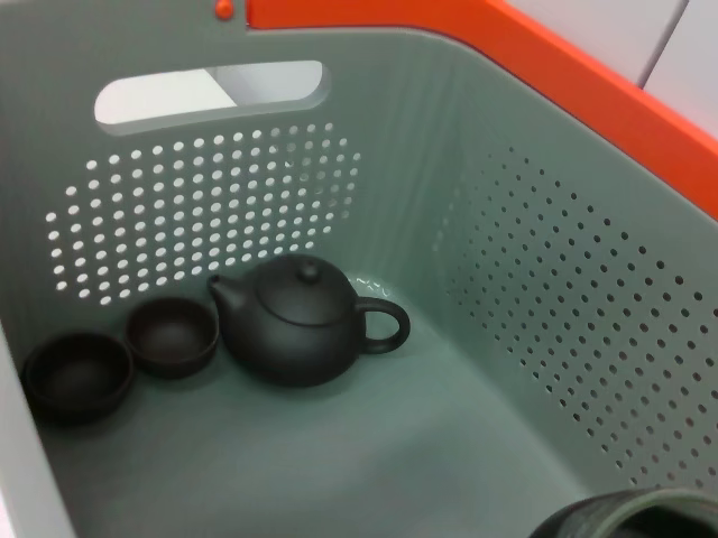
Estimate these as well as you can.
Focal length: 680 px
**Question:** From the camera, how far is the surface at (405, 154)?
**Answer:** 39.8cm

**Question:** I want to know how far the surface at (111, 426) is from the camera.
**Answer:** 35.9cm

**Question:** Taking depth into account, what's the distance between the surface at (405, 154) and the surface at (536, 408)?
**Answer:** 17.1cm

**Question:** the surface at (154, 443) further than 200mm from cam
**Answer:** yes

